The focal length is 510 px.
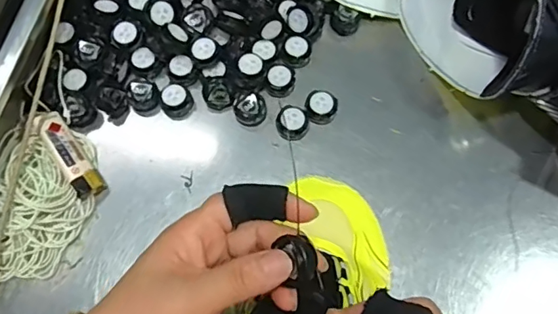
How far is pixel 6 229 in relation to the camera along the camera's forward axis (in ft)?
1.279

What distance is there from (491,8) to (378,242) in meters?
0.216

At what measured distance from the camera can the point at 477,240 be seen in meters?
0.414

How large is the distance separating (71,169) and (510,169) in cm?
36.2

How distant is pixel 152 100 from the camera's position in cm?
44.0

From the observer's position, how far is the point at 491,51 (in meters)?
0.430

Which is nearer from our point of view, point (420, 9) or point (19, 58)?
point (19, 58)

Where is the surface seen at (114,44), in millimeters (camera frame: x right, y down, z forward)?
(-144, -98, 446)

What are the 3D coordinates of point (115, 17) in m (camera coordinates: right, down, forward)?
(-0.143, -0.121, 0.444)

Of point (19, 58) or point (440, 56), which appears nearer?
point (19, 58)

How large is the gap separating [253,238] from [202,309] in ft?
0.187

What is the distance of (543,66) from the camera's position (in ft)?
1.258

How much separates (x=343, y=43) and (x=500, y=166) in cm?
17.8

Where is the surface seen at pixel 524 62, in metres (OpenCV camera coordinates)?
(0.178, -0.068, 0.368)

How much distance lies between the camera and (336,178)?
42.5 centimetres

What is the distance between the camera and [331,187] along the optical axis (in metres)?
0.411

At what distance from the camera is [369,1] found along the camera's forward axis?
0.464 meters

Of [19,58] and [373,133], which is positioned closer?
[19,58]

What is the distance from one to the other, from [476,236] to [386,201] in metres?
0.078

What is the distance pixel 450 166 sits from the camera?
1.422 feet

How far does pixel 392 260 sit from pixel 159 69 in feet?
0.841
